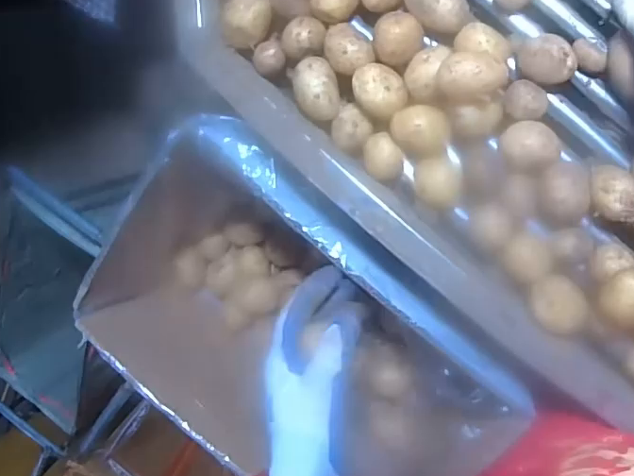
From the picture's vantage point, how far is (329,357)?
15.87 inches

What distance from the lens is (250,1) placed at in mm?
460

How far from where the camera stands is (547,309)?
422 mm

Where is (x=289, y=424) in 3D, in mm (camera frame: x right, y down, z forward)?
(-26, 128, 397)

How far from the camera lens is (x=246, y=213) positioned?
0.748 metres

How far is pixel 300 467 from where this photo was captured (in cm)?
38.7

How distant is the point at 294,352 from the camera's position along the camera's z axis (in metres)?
0.421

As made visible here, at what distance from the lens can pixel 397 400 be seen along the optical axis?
70.6cm

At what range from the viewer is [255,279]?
0.761 metres

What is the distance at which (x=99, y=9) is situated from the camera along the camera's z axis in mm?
740
